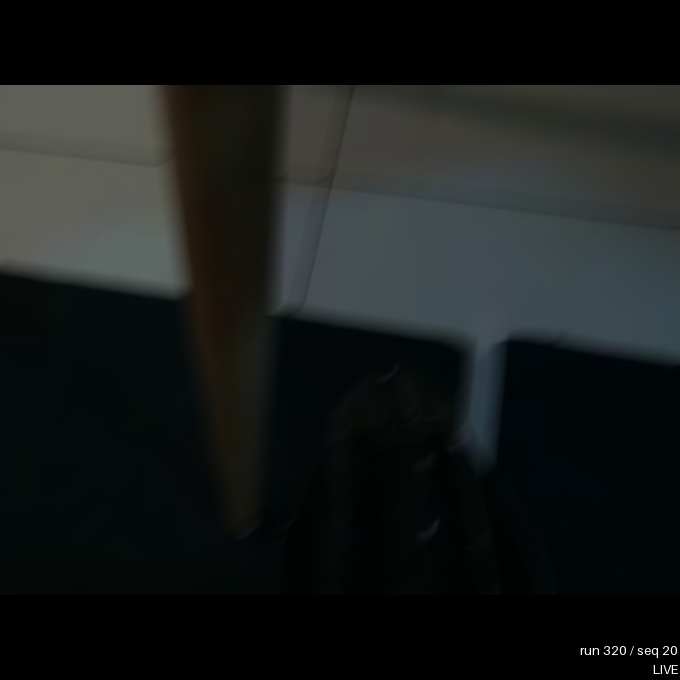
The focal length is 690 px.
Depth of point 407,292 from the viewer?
around 815 millimeters
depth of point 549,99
around 888 millimeters
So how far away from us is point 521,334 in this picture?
around 787 millimeters
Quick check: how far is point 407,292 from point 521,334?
around 141 millimeters
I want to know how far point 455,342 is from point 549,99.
around 366 millimeters
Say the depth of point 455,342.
around 787 millimeters
